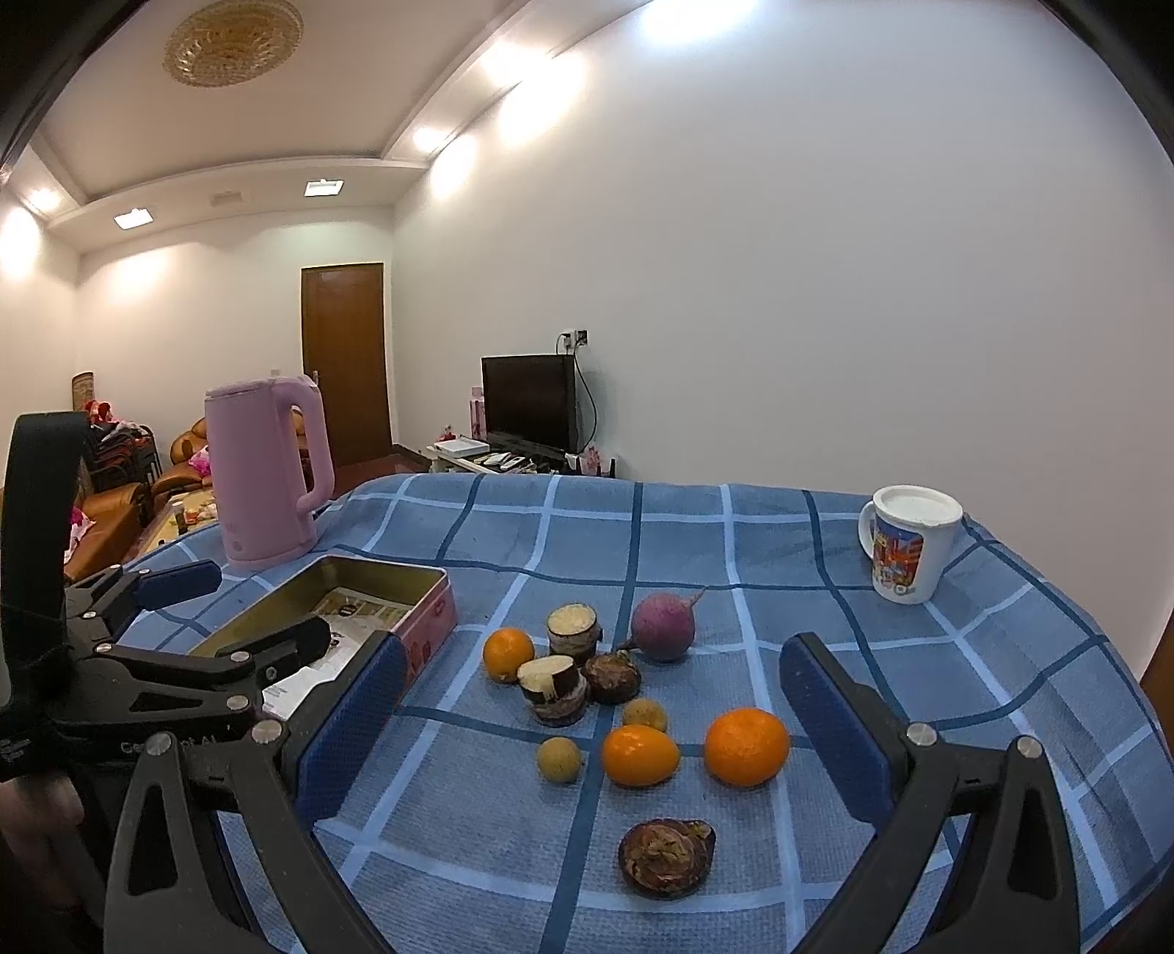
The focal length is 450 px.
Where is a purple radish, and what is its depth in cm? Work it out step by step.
Position in the image: (662, 621)
Edges: (651, 658), (675, 594)
Apparent span = sqrt((675 - 651)**2 + (658 - 594)**2) = 68 px
Physical span ~ 4.9 cm
Distance = focal length * physical span / apparent span = 450 * 4.9 / 68 = 32.4 cm
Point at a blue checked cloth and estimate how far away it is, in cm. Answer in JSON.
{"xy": [450, 839], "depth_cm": 17.2}
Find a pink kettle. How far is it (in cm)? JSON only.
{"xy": [266, 508], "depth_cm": 43.7}
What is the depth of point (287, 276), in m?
3.15
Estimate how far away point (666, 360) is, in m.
1.63
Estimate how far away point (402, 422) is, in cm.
411.4
